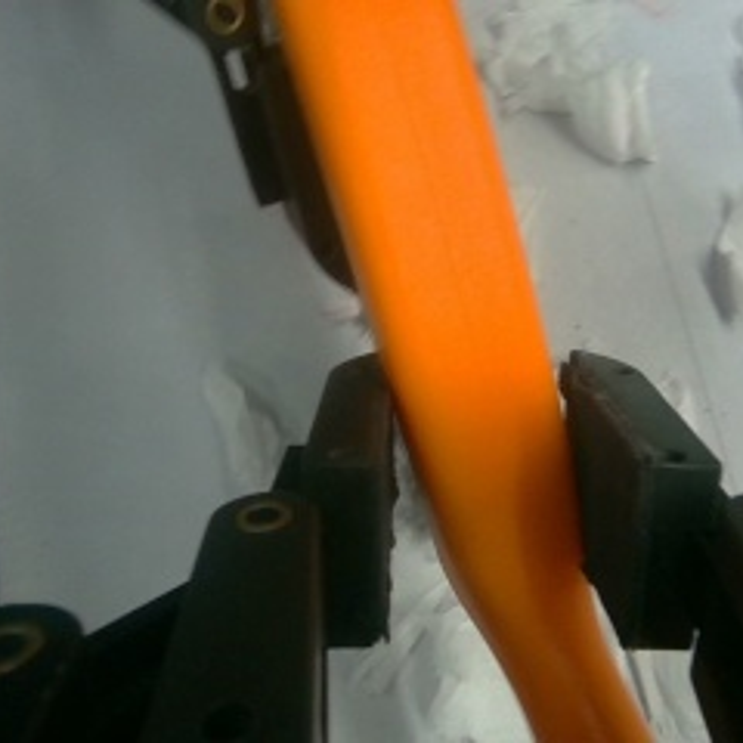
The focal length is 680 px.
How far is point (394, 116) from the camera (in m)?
0.083
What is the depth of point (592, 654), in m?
0.096
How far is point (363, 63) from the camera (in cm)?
8.2
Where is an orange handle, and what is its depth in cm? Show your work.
Location: (385, 85)
Opposite edges: (395, 389), (547, 345)
Size in pixels = sqrt((547 - 395)^2 + (389 - 345)^2) = 158 px
Actual size ≈ 2.1 cm
Depth = focal length * actual size / size in pixels = 680 * 2.1 / 158 = 9.0 cm
